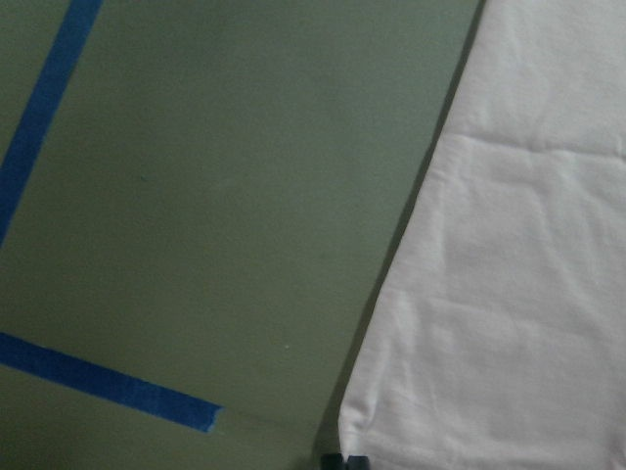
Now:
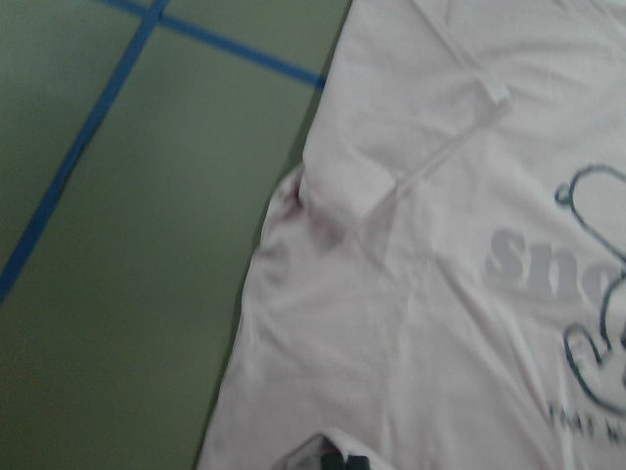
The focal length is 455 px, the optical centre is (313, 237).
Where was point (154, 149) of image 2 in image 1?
out of view
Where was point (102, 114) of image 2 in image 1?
out of view
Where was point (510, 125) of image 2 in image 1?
out of view
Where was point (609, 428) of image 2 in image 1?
out of view
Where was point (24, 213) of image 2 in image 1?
out of view
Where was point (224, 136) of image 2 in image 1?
out of view
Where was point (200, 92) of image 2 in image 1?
out of view
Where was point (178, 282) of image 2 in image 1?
out of view
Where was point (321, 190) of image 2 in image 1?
out of view
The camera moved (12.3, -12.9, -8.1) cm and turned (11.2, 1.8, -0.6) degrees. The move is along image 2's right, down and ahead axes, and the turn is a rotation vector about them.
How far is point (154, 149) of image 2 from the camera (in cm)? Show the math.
Match in image 1: out of view, so can't triangulate
Estimated depth ≈ 29.4 cm
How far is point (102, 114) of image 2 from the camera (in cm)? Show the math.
Match in image 1: out of view, so can't triangulate
Estimated depth ≈ 29.5 cm
